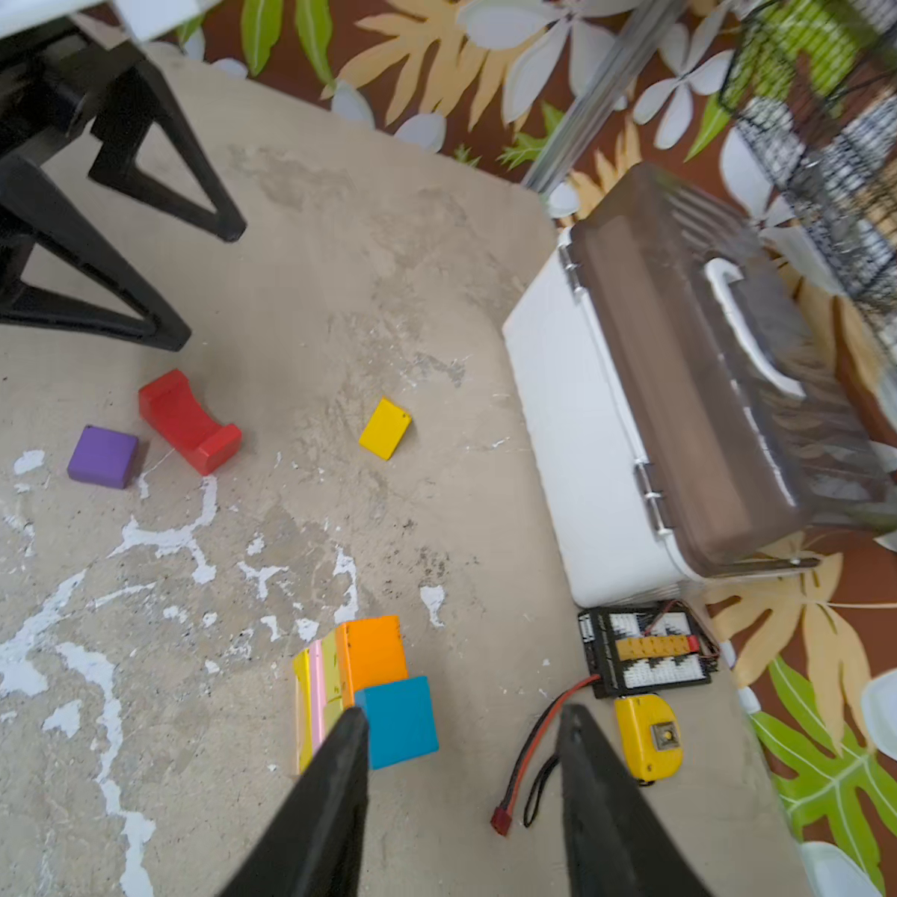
- On which side, left or right, of the fingers is the red arch located at (190, 419)?
- Left
- Camera distance of the purple block located at (104, 457)?
- 311 mm
- Give the along-axis distance from the fingertip plane to the red arch located at (190, 419).
- 262 mm
